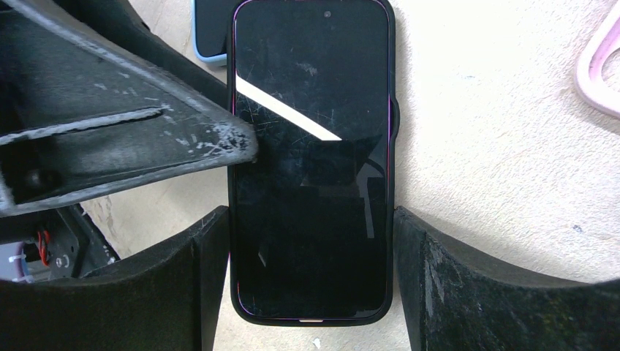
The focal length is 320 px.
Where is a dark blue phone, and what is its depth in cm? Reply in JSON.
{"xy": [311, 47], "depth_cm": 14.1}
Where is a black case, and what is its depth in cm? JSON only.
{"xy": [259, 321], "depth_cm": 14.7}
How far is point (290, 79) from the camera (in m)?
0.14
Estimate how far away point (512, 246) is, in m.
0.13
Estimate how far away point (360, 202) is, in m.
0.14
